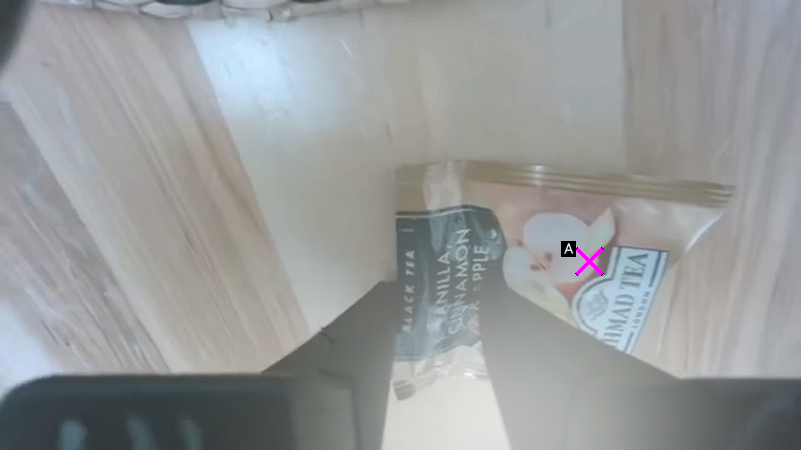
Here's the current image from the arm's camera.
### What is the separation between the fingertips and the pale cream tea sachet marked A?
40 millimetres

